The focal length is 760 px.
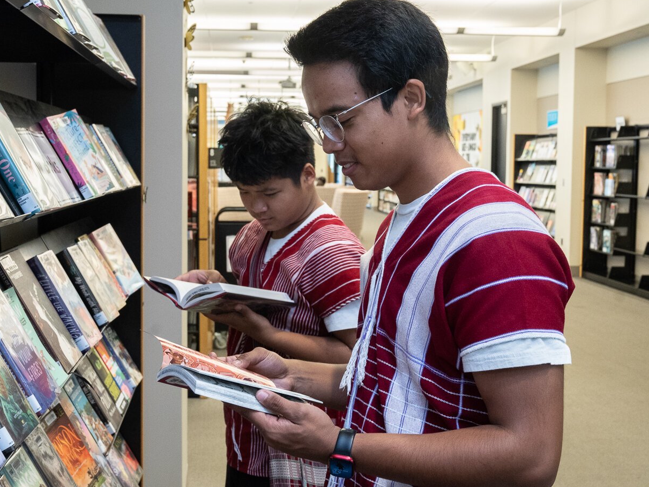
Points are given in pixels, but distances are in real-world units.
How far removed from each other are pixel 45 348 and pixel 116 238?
2.86 ft

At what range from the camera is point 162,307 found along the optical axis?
115 inches

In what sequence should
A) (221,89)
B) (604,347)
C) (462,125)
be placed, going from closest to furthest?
(604,347) < (462,125) < (221,89)

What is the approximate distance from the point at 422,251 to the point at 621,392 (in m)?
4.17

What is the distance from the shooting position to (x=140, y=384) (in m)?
2.46

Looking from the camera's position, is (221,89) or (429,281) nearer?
(429,281)

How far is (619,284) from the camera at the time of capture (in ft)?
28.9

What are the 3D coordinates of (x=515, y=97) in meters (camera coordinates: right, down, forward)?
(3.06, -2.33, 12.17)

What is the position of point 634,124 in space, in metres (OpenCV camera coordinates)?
(3.68, -1.41, 9.05)

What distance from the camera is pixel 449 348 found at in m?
1.05

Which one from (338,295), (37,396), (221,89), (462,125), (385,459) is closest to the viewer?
(385,459)

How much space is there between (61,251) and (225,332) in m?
4.06

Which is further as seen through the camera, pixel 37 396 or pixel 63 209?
pixel 63 209

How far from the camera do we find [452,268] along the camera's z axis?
103cm

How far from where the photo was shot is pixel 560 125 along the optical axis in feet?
33.5

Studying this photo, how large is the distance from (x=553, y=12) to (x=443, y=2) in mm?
1860

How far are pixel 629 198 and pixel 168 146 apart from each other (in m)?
7.41

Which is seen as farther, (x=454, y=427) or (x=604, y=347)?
(x=604, y=347)

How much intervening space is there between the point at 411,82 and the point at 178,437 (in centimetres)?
215

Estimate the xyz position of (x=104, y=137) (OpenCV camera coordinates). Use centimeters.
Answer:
(-66, -32, 225)

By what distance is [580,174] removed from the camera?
9879 mm

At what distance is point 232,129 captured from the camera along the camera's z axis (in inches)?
75.0

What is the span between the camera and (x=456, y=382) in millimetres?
1070
